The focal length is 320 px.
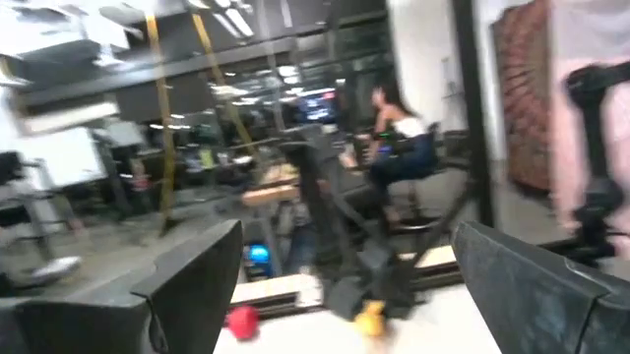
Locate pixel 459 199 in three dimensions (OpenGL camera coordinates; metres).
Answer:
(0.307, -0.041, -0.692)

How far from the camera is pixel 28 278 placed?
10.432 ft

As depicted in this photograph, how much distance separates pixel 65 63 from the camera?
13.783 feet

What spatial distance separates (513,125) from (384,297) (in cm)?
352.1

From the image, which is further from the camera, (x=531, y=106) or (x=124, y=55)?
(x=124, y=55)

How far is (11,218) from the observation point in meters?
3.224

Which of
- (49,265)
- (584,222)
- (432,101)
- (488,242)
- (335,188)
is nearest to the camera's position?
(488,242)

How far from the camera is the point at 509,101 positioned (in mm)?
3296

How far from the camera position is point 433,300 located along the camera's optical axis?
2.266ft

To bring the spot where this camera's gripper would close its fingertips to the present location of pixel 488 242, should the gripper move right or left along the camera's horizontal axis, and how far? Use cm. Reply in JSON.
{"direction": "right", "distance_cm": 3.7}

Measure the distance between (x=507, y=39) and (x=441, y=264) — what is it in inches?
125.34

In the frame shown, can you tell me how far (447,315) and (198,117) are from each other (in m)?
4.473

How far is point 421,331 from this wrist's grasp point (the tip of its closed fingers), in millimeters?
598

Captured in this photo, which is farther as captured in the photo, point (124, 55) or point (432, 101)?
point (432, 101)

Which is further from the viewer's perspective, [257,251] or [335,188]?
[257,251]

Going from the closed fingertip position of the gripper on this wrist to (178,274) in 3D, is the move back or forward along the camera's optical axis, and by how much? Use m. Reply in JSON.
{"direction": "back", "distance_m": 0.041}

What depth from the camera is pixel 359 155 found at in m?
2.610

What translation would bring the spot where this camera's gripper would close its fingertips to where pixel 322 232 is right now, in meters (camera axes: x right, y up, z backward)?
(-0.001, -0.096, -0.595)

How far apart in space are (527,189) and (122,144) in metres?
5.146

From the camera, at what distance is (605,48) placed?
6.561 ft

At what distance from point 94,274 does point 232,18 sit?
327.0cm

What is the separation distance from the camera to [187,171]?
15.031ft

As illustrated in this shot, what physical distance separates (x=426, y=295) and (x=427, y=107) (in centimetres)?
459.1

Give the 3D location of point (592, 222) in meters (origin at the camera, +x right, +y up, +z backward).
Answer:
(0.615, -0.096, -0.708)

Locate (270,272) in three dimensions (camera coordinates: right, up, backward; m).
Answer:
(-0.359, -0.693, -2.380)

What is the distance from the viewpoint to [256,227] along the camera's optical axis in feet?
8.365

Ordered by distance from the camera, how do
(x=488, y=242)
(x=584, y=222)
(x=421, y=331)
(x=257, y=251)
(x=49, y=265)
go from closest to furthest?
(x=488, y=242) < (x=421, y=331) < (x=584, y=222) < (x=257, y=251) < (x=49, y=265)
